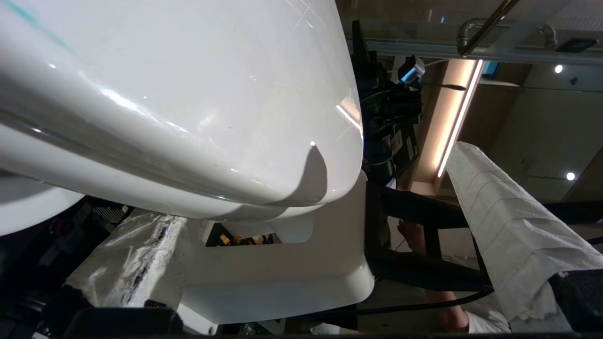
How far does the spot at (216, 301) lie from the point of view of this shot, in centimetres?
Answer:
Roughly 36.5 cm from the viewpoint.
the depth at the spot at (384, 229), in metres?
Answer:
Close to 0.322 m.
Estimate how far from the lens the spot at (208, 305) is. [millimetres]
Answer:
Looks like 377 mm.
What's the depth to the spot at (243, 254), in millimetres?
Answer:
Around 348 mm.
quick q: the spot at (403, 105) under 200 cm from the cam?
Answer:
Yes
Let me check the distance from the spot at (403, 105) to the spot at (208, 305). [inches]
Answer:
Best guess: 19.4 in.
